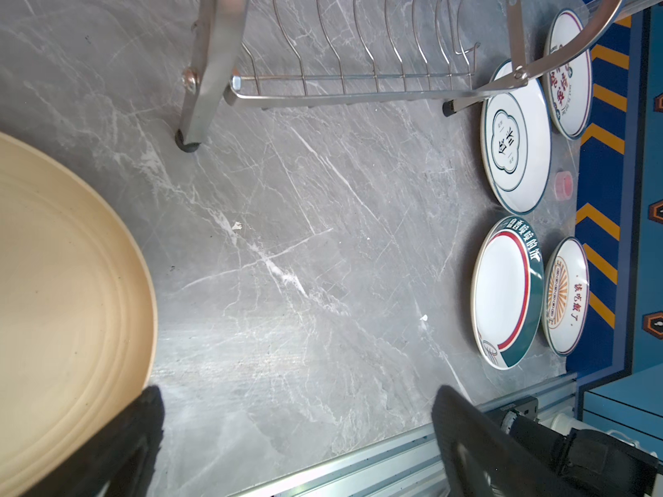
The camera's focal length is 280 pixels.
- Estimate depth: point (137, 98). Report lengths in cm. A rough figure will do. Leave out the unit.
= 16
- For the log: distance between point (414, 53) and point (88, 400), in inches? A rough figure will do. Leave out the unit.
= 16
